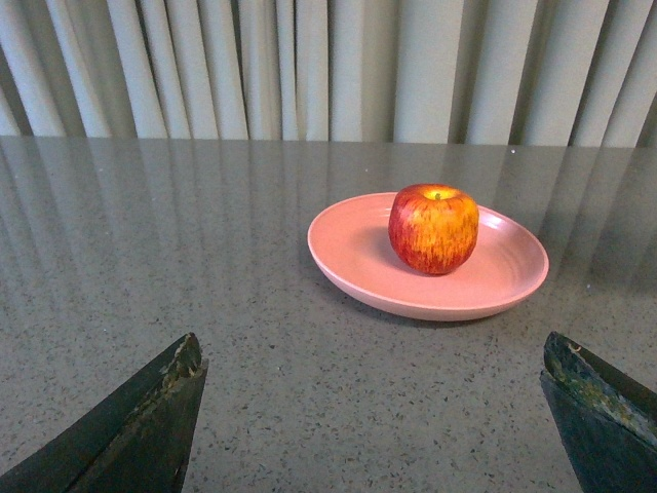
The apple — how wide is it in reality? Approx. 7 centimeters
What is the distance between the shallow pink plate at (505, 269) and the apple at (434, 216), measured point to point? Approx. 9 centimeters
